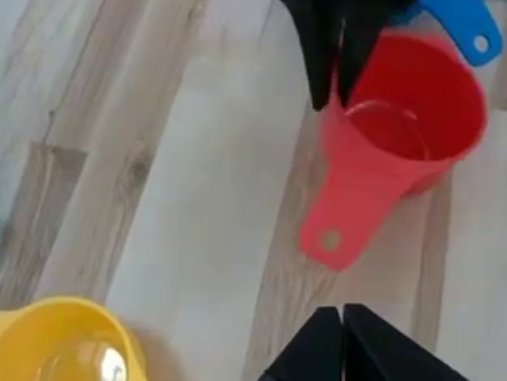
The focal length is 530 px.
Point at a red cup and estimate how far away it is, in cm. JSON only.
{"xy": [407, 128], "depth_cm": 33.5}
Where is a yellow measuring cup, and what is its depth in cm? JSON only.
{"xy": [62, 367], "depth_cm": 29.7}
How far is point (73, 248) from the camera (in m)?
0.32
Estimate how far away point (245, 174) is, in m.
0.34
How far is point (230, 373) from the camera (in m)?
0.30
